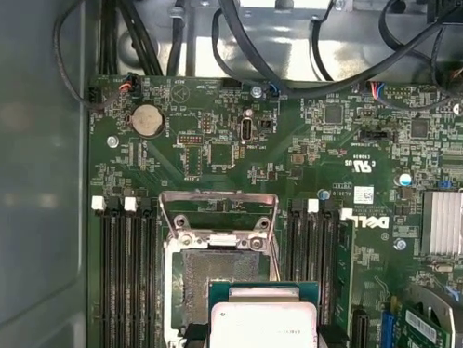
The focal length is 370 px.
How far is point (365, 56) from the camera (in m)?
0.258
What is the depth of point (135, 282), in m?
0.247
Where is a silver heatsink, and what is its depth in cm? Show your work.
Position in the image: (459, 220)
Edges: (459, 254), (460, 192)
Apparent span = √((460 − 459)² + (254 − 192)²) = 62 px
Actual span ≈ 4.1 cm
Depth = focal length × actual span ÷ apparent span = 370 × 4.1 ÷ 62 = 24.5 cm
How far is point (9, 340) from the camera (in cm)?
17.0
